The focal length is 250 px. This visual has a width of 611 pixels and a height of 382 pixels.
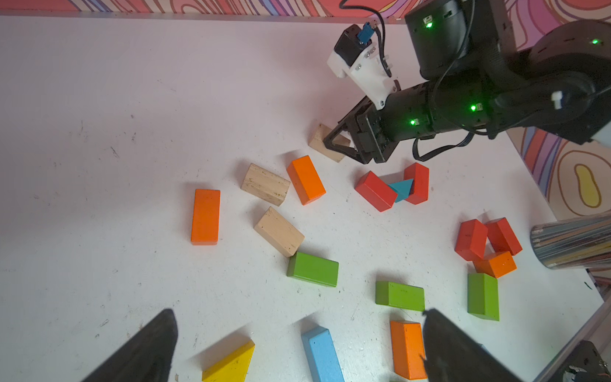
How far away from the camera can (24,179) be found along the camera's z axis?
0.26m

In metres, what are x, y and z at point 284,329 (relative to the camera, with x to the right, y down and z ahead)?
(-0.026, 0.160, 0.311)

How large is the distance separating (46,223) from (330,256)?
0.34 m

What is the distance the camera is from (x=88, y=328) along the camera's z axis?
24.6 cm

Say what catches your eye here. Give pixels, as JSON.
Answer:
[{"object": "pencil cup", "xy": [592, 241]}]

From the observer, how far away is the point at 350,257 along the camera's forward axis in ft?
1.22

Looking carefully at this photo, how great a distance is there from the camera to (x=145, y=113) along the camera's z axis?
0.33 metres

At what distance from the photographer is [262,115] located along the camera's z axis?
392 mm

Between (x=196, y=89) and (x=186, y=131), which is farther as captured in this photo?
(x=196, y=89)

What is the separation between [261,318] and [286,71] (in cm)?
37.1

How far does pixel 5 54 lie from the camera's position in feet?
0.95

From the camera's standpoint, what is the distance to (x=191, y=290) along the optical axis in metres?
0.29

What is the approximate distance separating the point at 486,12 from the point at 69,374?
48.5 cm

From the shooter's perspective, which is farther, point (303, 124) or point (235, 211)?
point (303, 124)

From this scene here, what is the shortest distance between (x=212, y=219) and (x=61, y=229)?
0.521 ft

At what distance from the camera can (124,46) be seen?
34.7 centimetres

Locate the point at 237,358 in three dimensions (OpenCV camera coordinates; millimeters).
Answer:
(-72, 164, 263)

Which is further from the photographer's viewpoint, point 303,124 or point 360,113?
point 303,124
